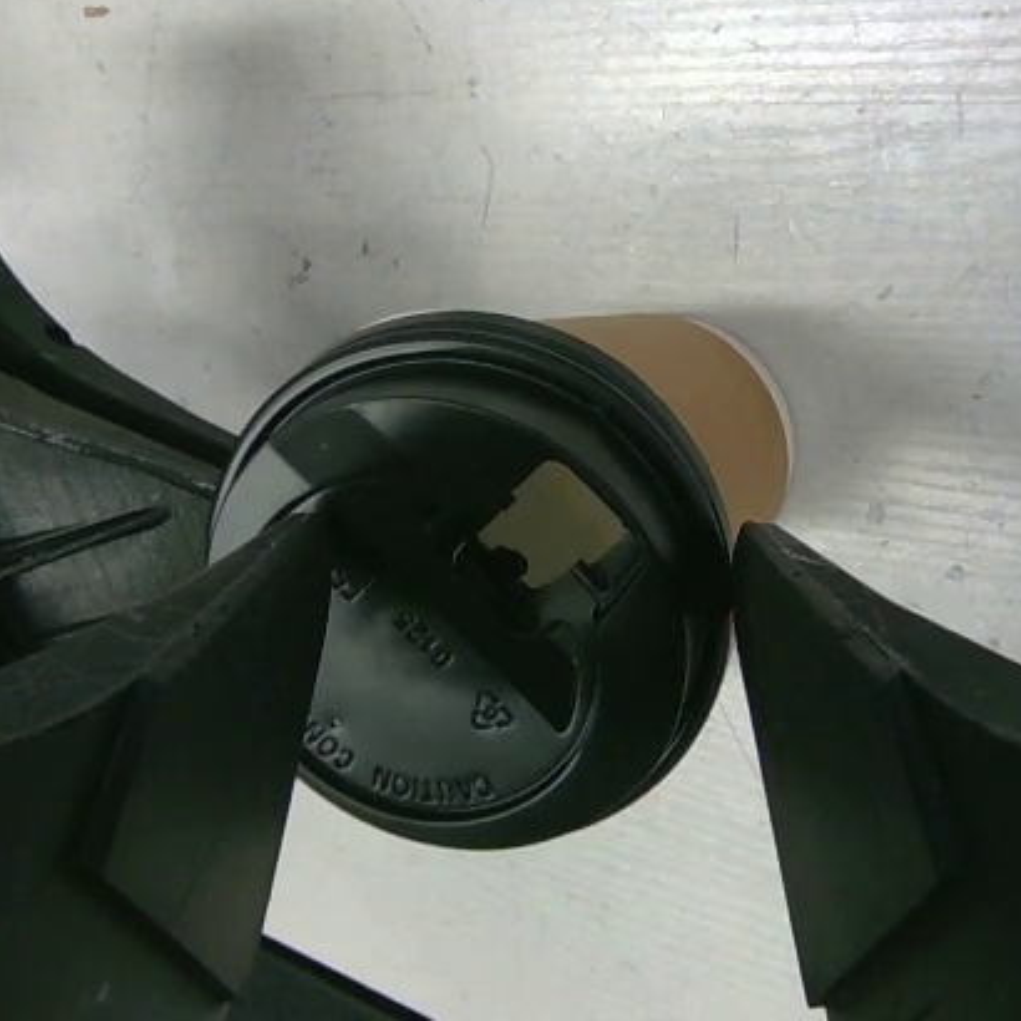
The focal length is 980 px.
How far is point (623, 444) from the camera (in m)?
0.142
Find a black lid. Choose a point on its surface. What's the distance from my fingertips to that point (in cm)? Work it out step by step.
Where the fingertips would meet: at (525, 543), depth ~ 14.9 cm
Black lid: at (526, 653), depth ~ 14.3 cm
Forward = object depth - fingertip depth = 14.3 - 14.9 = -0.6 cm
Right of the fingertips ~ 0.0 cm
Down from the fingertips ~ 1.5 cm
Total distance = sqrt(forward**2 + right**2 + down**2) = sqrt((-0.6)**2 + 0.0**2 + 1.5**2) = 1.6 cm
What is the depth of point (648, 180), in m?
0.234
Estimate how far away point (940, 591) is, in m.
0.222
